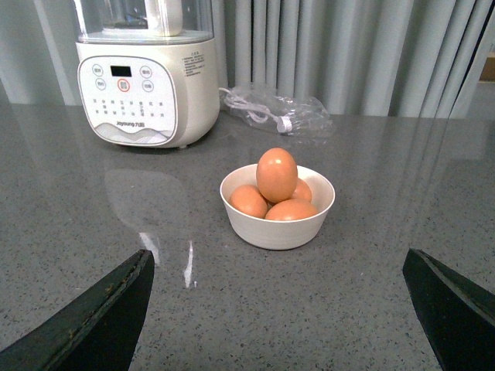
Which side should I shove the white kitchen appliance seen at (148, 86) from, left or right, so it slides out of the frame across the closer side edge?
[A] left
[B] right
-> B
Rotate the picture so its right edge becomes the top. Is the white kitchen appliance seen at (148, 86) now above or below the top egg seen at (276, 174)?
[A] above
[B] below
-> B
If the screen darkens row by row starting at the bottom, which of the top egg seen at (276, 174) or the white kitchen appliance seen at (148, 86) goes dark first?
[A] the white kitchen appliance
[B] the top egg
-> B
